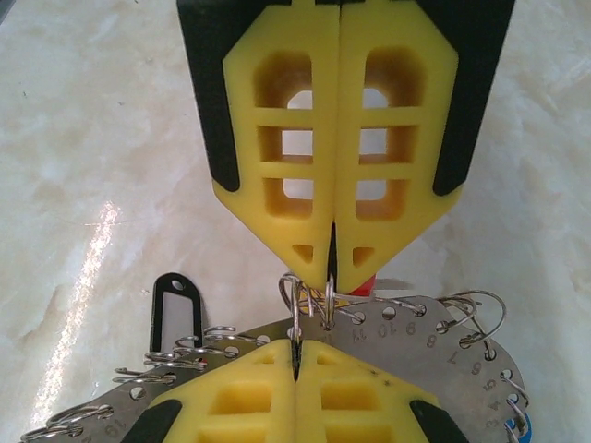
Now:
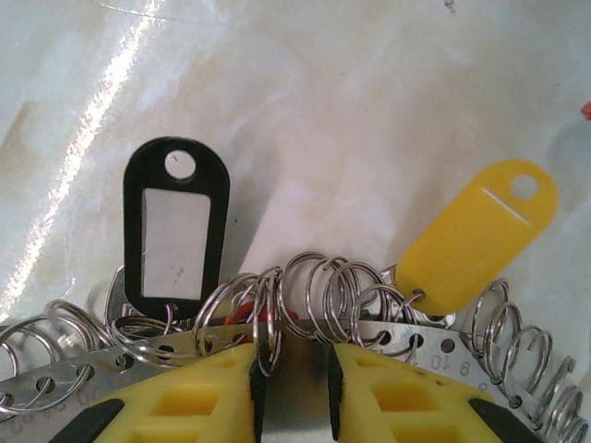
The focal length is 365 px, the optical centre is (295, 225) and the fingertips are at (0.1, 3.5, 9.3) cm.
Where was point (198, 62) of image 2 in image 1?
[150, 237]
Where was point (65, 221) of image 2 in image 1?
[87, 347]
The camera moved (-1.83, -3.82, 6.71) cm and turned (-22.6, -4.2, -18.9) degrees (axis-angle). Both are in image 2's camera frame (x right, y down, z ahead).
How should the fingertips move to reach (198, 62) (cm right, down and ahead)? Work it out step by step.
In image 1: (150, 237)
Lens distortion: small
Corrected for the turn = (150, 237) rotated by (22.6, 4.2, 18.9) degrees = (197, 43)
Parallax in y = 43 - 62 = -19 px
Pixels from centre = 43 - 225 = -182 px
Depth = (focal length * move down - pixels from centre * move ahead) / parallax = (365 * (-3.82) - (-182) * 6.71) / (-19) = (-1394.3 - (-1221.22)) / (-19) = -173.08 / (-19) = 9.1 cm
Right of the camera = (x - centre x) * depth / focal length = (198 - 295) * 9.1 / 365 = -2.4 cm
Down from the camera = (y - centre y) * depth / focal length = (62 - 225) * 9.1 / 365 = -4.1 cm
From the fingertips = (right, down, depth) - fingertips = (-2.4, -4.1, 9.1) - (0.1, 3.5, 9.3) = (-2.5, -7.6, -0.2) cm
Between the fingers? no
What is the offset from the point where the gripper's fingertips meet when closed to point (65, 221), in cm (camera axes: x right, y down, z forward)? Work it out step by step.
In image 1: (87, 347)
Lens distortion: small
Corrected for the turn = (87, 347) rotated by (22.6, 4.2, 18.9) degrees = (120, 134)
Parallax in y = 134 - 221 = -87 px
Pixels from centre = 134 - 225 = -91 px
Depth = (focal length * move down - pixels from centre * move ahead) / parallax = (365 * (-3.82) - (-91) * 6.71) / (-87) = (-1394.3 - (-610.61)) / (-87) = -783.69 / (-87) = 9.0 cm
Right of the camera = (x - centre x) * depth / focal length = (65 - 295) * 9.0 / 365 = -5.7 cm
Down from the camera = (y - centre y) * depth / focal length = (221 - 225) * 9.0 / 365 = -0.1 cm
From the fingertips = (right, down, depth) - fingertips = (-5.7, -0.1, 9.0) - (0.1, 3.5, 9.3) = (-5.8, -3.6, -0.3) cm
Between the fingers? no
